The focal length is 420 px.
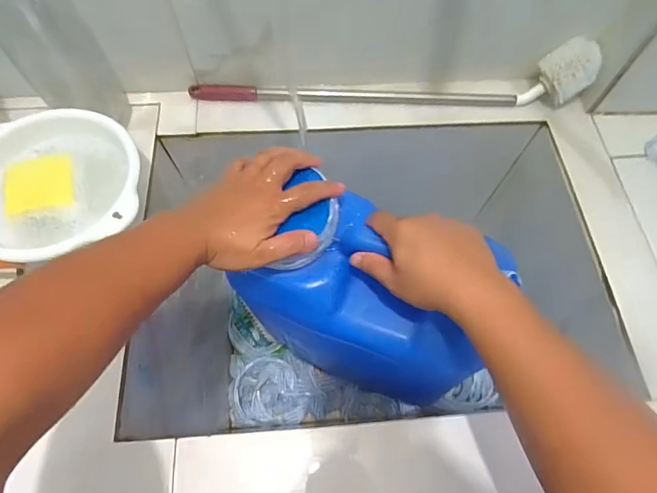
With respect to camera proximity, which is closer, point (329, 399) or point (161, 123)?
point (161, 123)

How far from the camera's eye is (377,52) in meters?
0.612

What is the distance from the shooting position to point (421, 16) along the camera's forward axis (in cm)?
57.2

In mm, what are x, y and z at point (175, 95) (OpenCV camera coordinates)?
(-236, -233, 652)

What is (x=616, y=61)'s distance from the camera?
578mm

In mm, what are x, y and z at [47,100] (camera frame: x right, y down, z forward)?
(-381, -198, 572)

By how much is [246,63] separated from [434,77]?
11.18 inches

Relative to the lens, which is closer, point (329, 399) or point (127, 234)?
point (127, 234)

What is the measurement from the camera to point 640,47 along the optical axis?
54.4 centimetres

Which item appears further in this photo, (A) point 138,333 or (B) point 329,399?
(B) point 329,399

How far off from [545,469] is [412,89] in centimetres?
53.8

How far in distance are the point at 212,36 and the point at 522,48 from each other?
48.8 cm

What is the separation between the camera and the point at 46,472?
0.424m

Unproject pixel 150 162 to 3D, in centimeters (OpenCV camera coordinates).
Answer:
(-25.2, -12.0, 59.8)

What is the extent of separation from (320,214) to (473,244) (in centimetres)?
15.4

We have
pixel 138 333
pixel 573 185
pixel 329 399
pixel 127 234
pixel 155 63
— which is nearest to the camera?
pixel 127 234

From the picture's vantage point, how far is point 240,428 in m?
0.807

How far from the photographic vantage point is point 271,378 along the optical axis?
2.717 feet

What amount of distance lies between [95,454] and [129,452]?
0.033m

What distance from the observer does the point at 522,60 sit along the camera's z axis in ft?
2.259

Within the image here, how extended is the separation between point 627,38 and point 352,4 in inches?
14.45

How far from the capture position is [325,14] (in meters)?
0.577

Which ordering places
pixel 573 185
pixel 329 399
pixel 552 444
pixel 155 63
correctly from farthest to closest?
1. pixel 329 399
2. pixel 155 63
3. pixel 573 185
4. pixel 552 444
